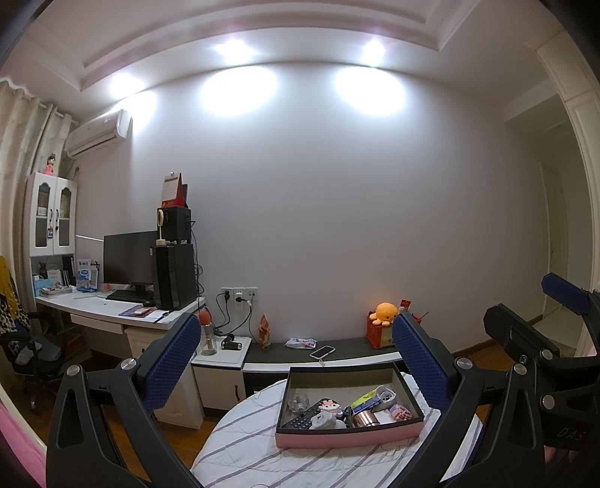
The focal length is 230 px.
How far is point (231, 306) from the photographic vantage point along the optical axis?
145.0 cm

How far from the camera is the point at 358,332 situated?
58.61 inches

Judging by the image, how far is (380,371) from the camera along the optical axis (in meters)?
0.512

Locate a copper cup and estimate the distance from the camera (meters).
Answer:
(364, 417), 0.338 meters

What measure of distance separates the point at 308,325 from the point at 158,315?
940 mm

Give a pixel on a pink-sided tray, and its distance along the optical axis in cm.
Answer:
(349, 440), 30.0 cm

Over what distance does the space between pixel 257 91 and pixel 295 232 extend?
3.648 ft

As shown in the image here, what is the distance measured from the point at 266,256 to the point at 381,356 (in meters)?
0.942

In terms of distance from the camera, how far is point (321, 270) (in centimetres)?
147.2

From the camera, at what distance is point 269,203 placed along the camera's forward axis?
1456 millimetres

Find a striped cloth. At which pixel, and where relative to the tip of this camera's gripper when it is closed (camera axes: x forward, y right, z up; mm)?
(247,431), offset (221, -95, -340)

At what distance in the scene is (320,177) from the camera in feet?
4.799

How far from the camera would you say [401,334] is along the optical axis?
0.097m

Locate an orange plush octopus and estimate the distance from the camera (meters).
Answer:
[386,313], 1.290 meters

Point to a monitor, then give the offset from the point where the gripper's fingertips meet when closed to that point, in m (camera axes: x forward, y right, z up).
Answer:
[131,258], offset (1.142, -1.090, -0.045)

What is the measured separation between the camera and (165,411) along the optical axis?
36.72 inches

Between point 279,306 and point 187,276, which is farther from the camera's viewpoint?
point 279,306

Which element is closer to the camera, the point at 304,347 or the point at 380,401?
the point at 380,401

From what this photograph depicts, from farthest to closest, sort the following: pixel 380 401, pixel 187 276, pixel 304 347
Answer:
pixel 304 347 → pixel 187 276 → pixel 380 401

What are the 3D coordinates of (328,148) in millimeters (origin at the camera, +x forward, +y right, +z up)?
(1462, 232, 670)

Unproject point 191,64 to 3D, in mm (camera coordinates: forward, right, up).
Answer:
(1298, -832, 1474)

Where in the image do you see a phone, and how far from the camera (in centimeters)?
(322,351), 131.3 centimeters

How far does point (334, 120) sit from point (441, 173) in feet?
3.052
